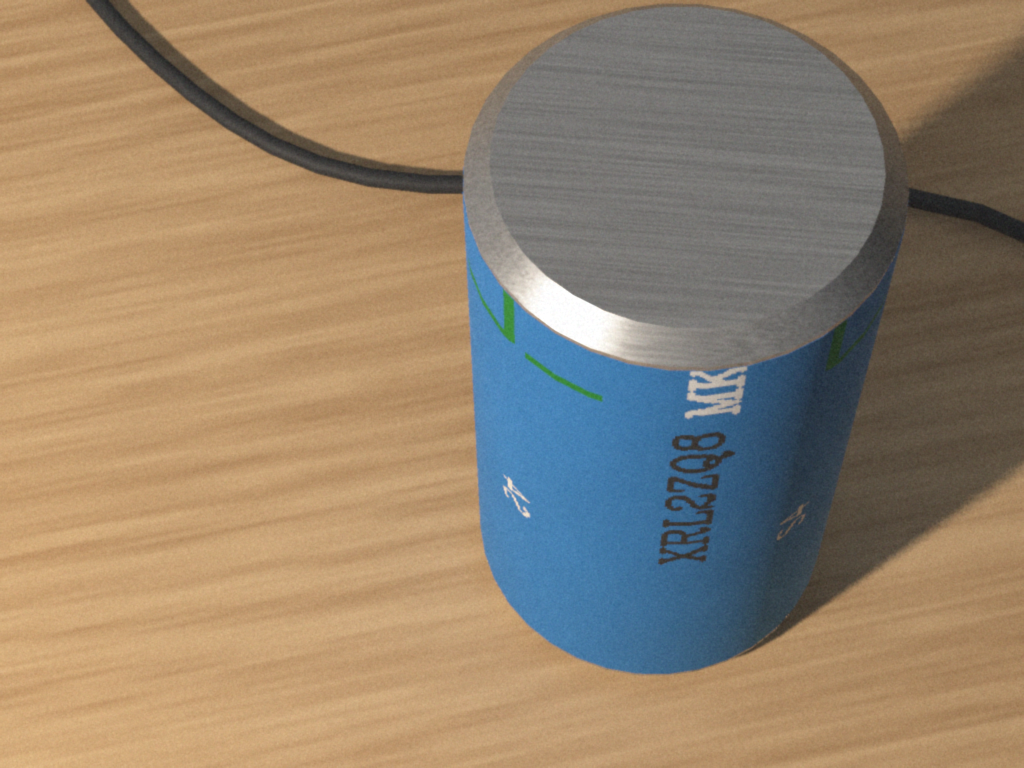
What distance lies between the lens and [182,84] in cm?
46.8

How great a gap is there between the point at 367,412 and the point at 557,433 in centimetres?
10.9

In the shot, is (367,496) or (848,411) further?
(367,496)

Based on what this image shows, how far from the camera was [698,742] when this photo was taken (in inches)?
15.54

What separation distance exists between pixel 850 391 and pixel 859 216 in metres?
0.036

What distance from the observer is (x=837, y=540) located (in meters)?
0.415

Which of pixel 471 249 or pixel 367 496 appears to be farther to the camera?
pixel 367 496

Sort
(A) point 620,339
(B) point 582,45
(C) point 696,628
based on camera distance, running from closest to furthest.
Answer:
(A) point 620,339 → (B) point 582,45 → (C) point 696,628

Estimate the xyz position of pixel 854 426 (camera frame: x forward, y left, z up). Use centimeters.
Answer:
(42.8, -6.9, -0.9)

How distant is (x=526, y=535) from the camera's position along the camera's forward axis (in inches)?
14.50

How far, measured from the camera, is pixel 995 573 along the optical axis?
1.349ft

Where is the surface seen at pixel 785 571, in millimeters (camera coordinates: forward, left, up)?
(377, -49, -33)

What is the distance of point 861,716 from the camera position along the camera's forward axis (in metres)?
0.397

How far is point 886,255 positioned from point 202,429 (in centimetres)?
17.2

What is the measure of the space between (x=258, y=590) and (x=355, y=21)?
0.142m

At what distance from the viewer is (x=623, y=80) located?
319 mm

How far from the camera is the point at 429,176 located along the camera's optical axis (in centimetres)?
45.5

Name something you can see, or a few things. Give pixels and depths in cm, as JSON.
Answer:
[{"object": "can", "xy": [671, 324], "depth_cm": 29.7}]
